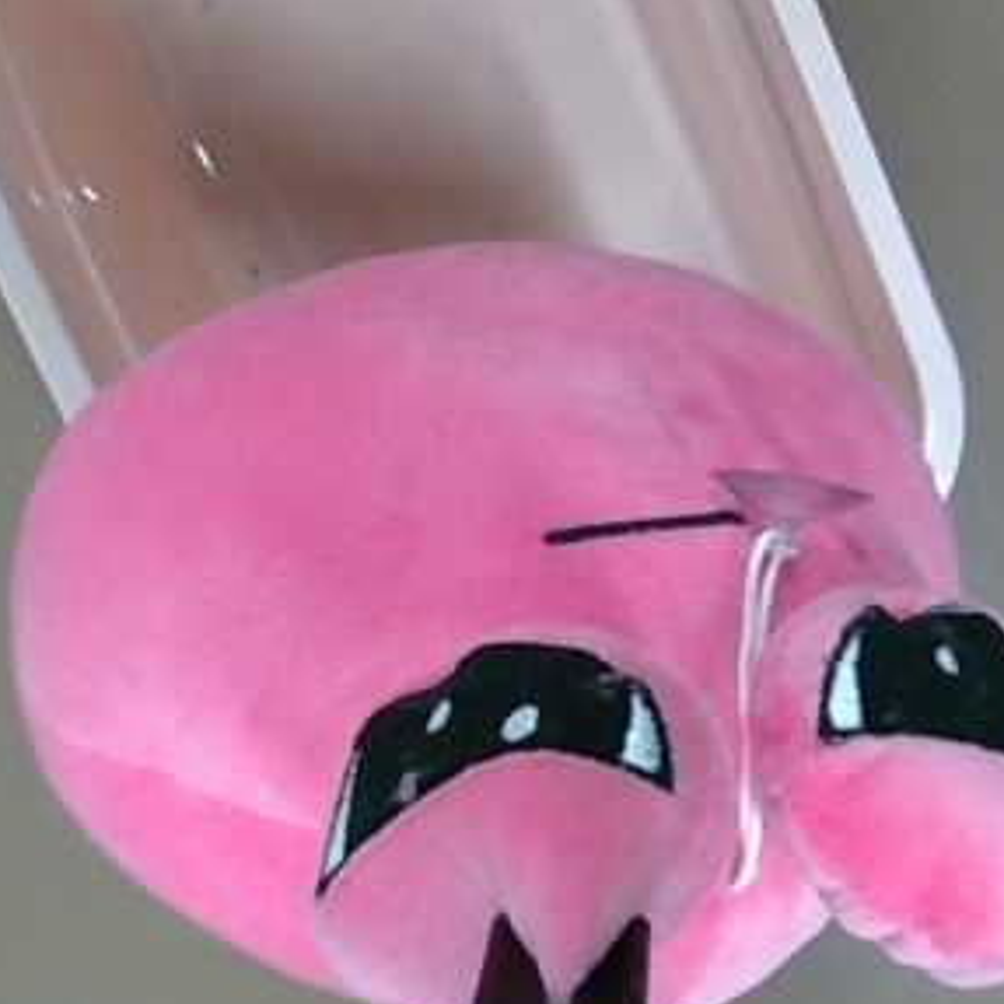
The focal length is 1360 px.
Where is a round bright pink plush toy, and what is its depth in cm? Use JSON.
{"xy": [484, 582], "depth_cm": 21.0}
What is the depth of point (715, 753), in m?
0.171
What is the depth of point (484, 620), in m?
0.207
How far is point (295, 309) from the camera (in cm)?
24.4
